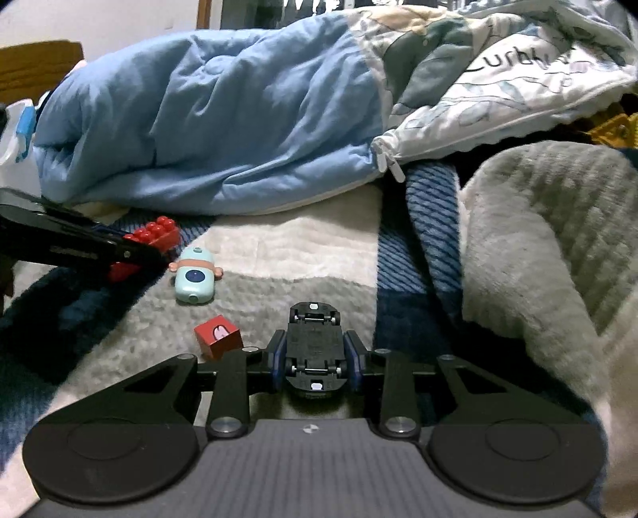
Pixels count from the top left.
> Which has the lower depth value, the grey fleece blanket at (538,247) or the small red cube at (218,337)?
the grey fleece blanket
> Depth estimate for the mint-green rocket-shaped toy at (195,279), please. (in m) Round it.
0.20 m
> Judging by depth only, is point (547,316) nearer to the viewer than the bed cover at (303,247)? Write 1 for yes and 0 for no.
1
> Okay, how far behind the small black toy car at (315,343) does the bulky light-blue quilt at (207,128) sit in m? Round it.
0.13 m
